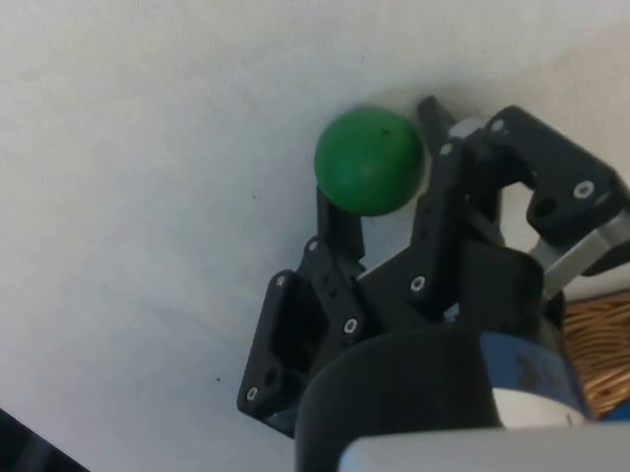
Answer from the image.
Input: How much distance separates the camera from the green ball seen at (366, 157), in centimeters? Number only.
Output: 21.8
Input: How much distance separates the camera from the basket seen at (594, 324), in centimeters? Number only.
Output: 28.6
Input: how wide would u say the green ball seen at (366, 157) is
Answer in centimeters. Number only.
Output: 4.2
